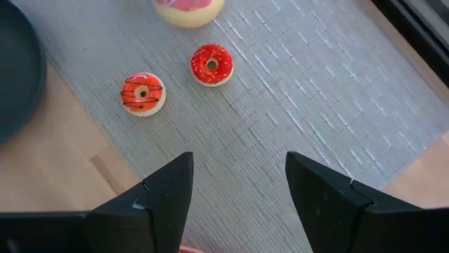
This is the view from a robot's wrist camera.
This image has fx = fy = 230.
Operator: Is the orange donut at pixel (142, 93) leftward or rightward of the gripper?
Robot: The orange donut at pixel (142, 93)? left.
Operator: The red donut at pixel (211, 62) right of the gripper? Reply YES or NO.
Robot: NO
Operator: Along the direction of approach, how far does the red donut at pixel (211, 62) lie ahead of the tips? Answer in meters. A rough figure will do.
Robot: 0.19 meters or so.
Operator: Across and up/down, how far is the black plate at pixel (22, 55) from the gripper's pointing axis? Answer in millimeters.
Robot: The gripper should go 243 millimeters left and 41 millimeters up.
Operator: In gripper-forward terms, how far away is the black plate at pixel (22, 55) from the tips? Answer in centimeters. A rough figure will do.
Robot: 18 centimeters.
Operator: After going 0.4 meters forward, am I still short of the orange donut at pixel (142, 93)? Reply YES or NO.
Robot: NO
